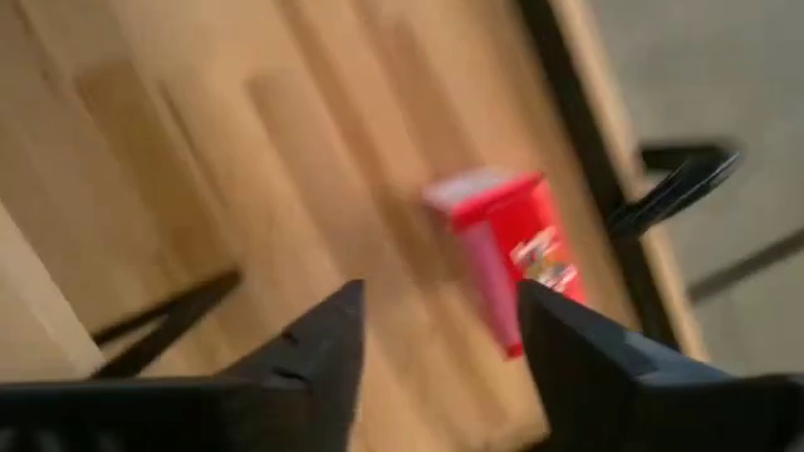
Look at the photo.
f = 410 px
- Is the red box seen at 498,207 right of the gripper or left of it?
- Right
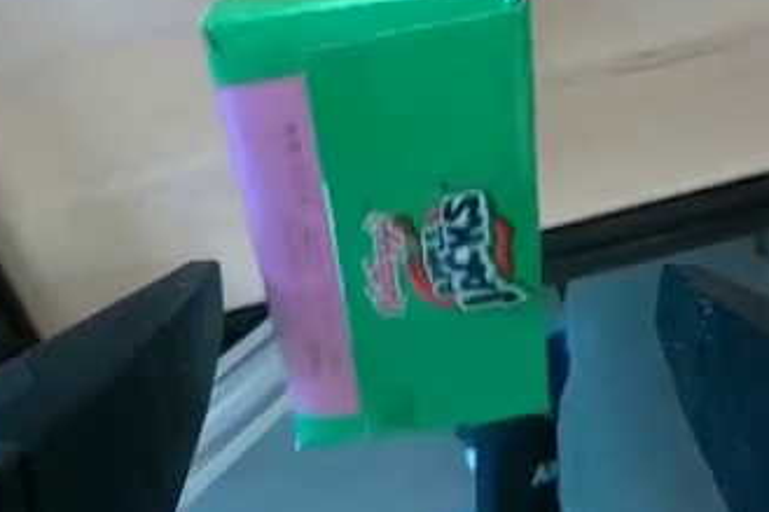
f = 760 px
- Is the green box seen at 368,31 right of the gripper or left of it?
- Left
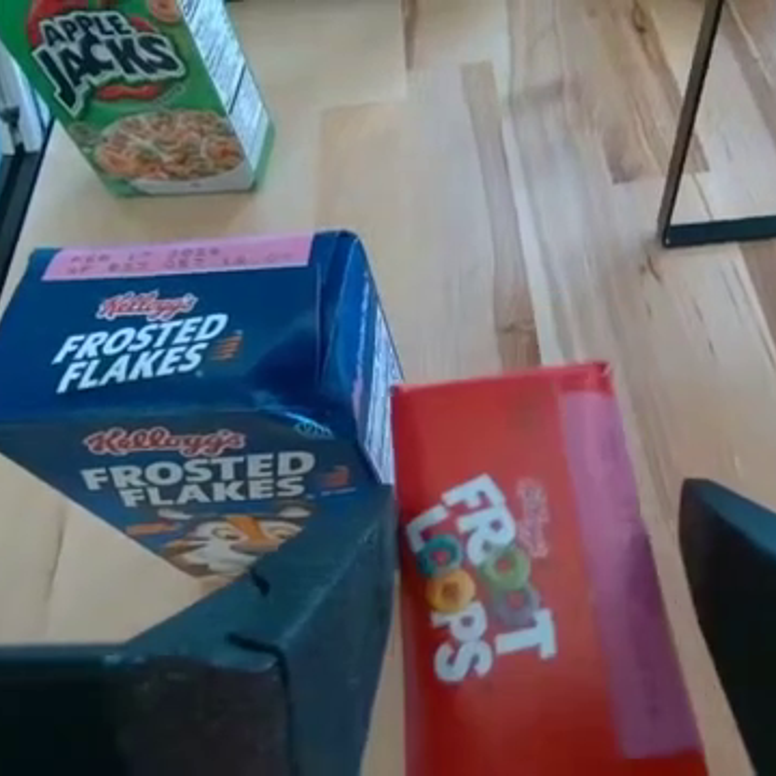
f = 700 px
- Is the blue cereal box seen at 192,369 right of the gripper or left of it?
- Left
